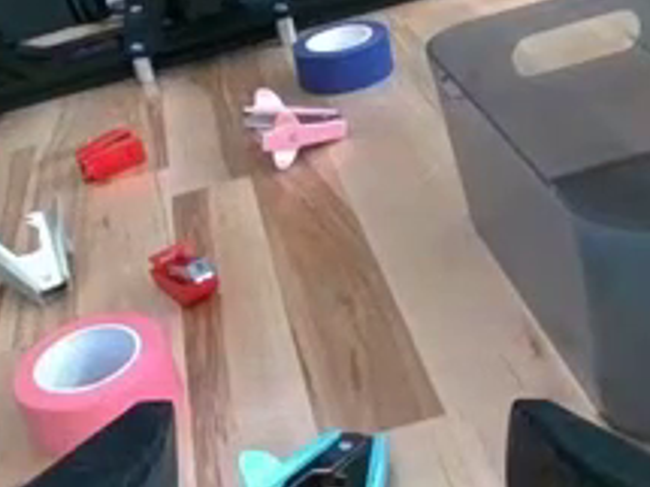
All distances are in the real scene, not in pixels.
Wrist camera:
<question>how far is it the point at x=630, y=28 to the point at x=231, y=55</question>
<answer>34.4 centimeters.</answer>
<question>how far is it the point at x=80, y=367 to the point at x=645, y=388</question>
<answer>20.8 centimeters.</answer>
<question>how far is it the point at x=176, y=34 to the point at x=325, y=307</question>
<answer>37.9 centimeters.</answer>
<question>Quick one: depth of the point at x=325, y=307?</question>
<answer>40.9 centimeters.</answer>
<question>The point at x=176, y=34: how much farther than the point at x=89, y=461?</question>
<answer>63.6 centimeters.</answer>
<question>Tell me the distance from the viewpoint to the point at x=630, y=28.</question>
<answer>44.1 centimeters.</answer>
